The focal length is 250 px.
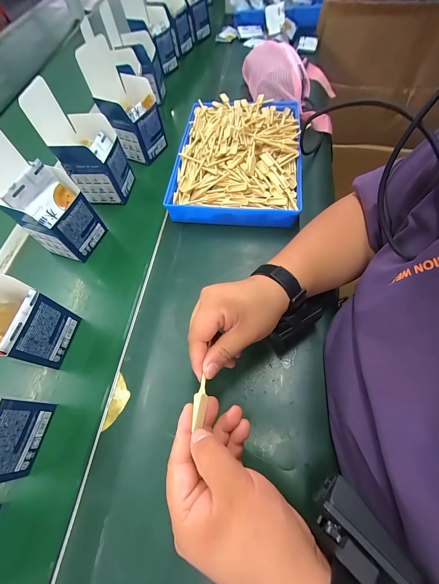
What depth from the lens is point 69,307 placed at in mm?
411

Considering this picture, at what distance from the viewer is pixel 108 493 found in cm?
28.6

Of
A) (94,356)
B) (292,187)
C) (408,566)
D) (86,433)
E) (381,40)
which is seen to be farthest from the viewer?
(381,40)

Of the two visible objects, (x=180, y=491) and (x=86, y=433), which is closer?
(x=180, y=491)

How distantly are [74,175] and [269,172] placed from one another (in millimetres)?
346

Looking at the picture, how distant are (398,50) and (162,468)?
1.270m

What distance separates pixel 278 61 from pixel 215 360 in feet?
2.414

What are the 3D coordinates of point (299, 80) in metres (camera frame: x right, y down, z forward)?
(0.173, -0.456, 0.544)

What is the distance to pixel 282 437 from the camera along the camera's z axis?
0.985 ft

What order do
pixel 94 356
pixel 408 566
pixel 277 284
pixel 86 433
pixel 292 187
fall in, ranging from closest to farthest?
pixel 408 566
pixel 277 284
pixel 86 433
pixel 94 356
pixel 292 187

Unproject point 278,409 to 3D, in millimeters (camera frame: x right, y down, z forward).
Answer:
(73, 145, 313)

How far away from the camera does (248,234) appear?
444 millimetres

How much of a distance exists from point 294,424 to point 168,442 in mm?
154

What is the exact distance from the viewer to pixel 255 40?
78.8cm

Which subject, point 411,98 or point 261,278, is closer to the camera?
point 261,278

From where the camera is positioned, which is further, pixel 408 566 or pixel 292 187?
pixel 292 187

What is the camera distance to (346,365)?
0.288 metres

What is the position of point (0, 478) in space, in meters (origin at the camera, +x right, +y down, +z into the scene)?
(-0.233, 0.199, 0.269)

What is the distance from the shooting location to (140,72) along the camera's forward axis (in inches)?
22.43

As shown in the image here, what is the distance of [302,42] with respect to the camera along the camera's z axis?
71.3cm

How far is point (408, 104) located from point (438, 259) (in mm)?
989

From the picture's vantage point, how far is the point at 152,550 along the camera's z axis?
0.264m

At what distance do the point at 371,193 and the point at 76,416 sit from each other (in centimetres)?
48.4
